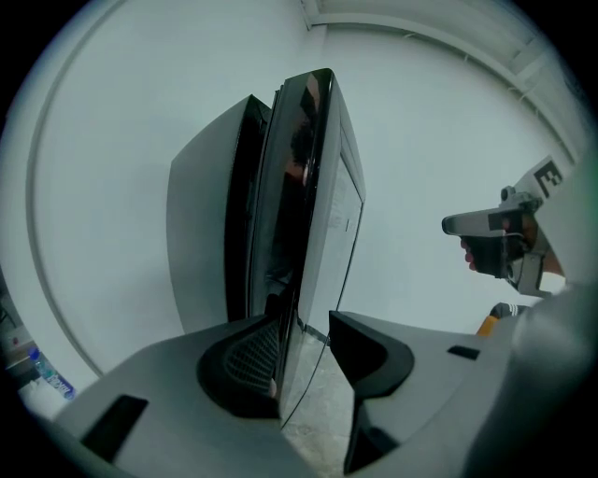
<question>Camera-to-spot at pixel x=390, y=249 range?</question>
<answer>558 mm</answer>
<question>Tell me how far into the scene the spot at pixel x=407, y=226 sits, measured from the camera.</question>
<answer>528 mm</answer>
<question>distance camera the spot at pixel x=400, y=254</question>
<answer>542 mm</answer>
<question>How much distance separates the camera from the spot at pixel x=376, y=279?</question>
<answer>581 mm</answer>
<question>What depth would a depth sensor at the camera report for the spot at pixel x=412, y=233?</question>
<answer>522 mm</answer>
<question>What's the length of the vector from the spot at pixel x=400, y=254 to the spot at pixel x=404, y=286?</question>
<answer>149 mm</answer>
